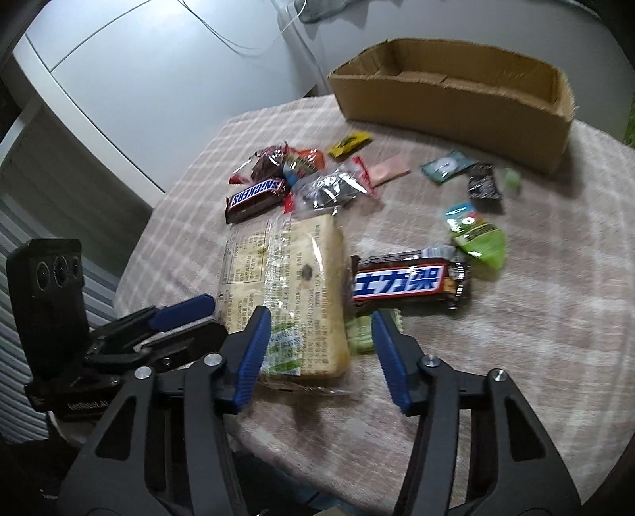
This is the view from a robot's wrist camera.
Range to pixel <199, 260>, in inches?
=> Maybe 9.6in.
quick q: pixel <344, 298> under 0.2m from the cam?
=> Yes
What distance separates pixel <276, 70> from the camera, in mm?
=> The depth is 559mm.
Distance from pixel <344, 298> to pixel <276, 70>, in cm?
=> Looks like 70.3cm.
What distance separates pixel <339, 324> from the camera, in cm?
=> Depth: 13.1cm.
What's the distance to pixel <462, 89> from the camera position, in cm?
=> I'd say 13.3cm.
